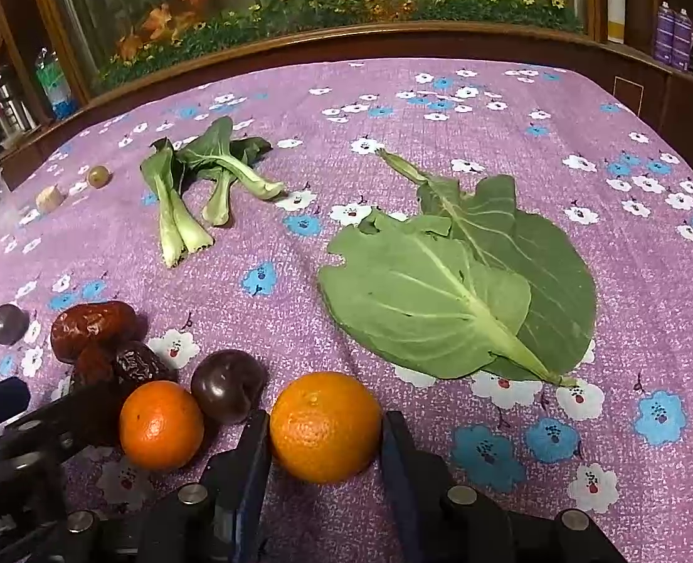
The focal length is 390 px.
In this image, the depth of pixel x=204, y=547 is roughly 5.8 centimetres.
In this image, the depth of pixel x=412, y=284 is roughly 15.4 centimetres.
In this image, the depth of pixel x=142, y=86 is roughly 106.7 centimetres.
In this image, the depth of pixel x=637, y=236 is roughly 17.9 centimetres.
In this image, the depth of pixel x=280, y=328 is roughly 16.2 centimetres.
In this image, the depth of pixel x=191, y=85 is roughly 109.3 centimetres.
